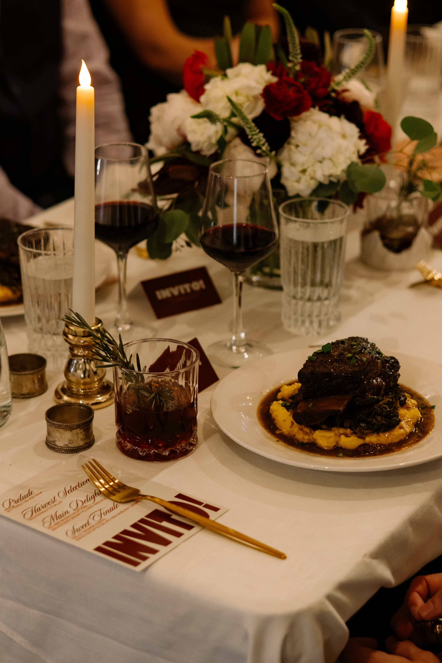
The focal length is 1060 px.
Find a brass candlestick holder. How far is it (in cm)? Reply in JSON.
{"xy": [83, 371], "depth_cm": 101.7}
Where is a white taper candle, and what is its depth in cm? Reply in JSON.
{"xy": [84, 203], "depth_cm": 94.4}
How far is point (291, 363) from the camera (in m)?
1.048
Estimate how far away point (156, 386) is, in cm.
91.4
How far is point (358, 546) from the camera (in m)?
0.839
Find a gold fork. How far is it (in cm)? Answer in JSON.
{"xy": [133, 494], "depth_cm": 88.2}
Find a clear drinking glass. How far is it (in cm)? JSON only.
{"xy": [237, 240], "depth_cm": 105.9}
